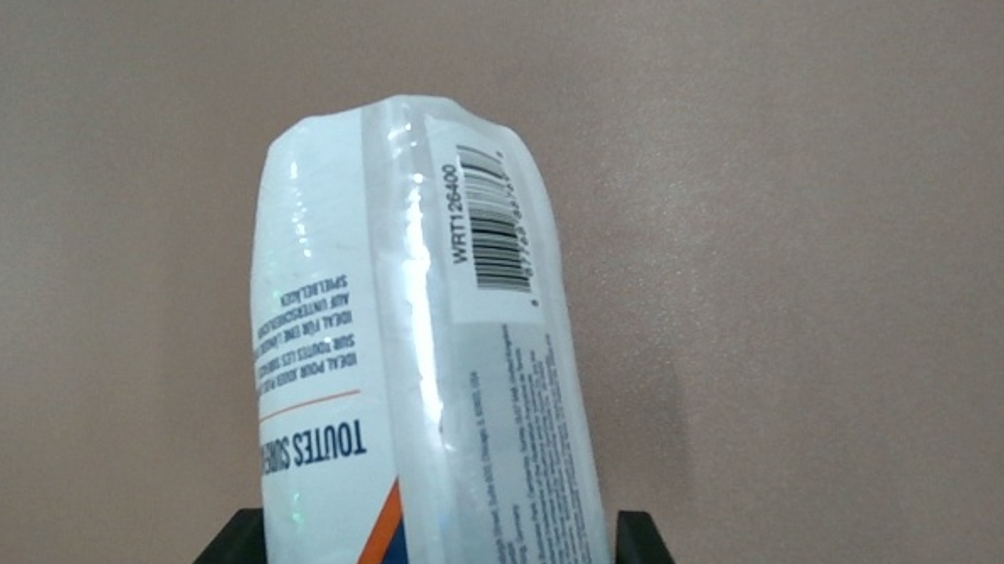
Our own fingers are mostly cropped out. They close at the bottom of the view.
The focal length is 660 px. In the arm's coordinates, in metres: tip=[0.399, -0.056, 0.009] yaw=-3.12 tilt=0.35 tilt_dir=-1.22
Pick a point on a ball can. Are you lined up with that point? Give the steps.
Ball can: at (421, 436)
Going straight down, the gripper lands at: (444, 555)
Error right in the picture ≈ 0.009 m (as if seen from straight overhead; perspective puts the point's pixel left of the landing spot)
Error up in the picture ≈ 0.026 m
Picture right, in the arm's axes = (cos(yaw), sin(yaw)) = (cos(-3.12), sin(-3.12)) = (-1.000, -0.022)
Picture up, in the arm's axes = (-sin(yaw), cos(yaw)) = (0.022, -1.000)
Move = error right * picture right + error up * picture up = 0.009 * (-1.000, -0.022) + 0.026 * (0.022, -1.000) = (-0.008, -0.026) m
Target = tip + move = (0.399, -0.056) + (-0.008, -0.026) = (0.391, -0.082) m
Length of the move = sqrt((-0.008)^2 + (-0.026)^2) = 0.027 m
Lined up (within 0.02 m)? 0.027 >= 0.02, so no
